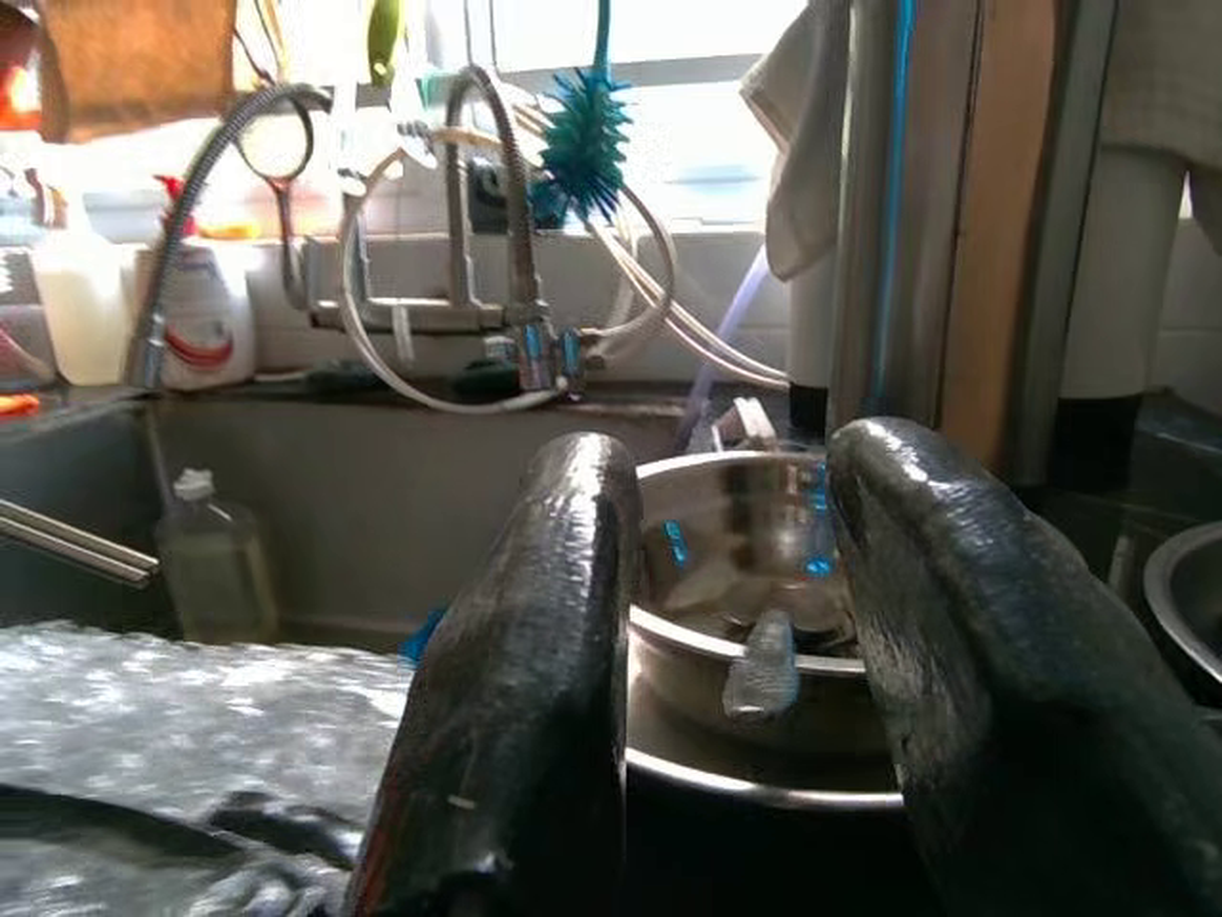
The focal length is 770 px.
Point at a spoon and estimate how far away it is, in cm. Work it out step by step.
Location: (764, 661)
Opposite edges: (732, 663), (797, 663)
Size in pixels = 797 - 732 = 65 px
Actual size ≈ 1.4 cm
Distance = focal length · actual size / size in pixels = 770 · 1.4 / 65 = 16.6 cm
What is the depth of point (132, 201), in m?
0.766
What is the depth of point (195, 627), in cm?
70.2
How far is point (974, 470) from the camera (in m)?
0.077
